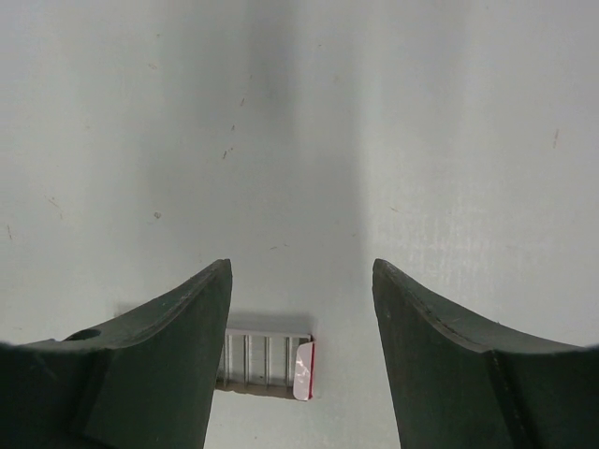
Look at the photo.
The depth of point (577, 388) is 42 mm.
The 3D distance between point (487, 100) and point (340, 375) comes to 176 mm.
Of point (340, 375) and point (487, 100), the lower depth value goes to point (487, 100).
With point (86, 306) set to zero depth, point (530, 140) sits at -48 mm.
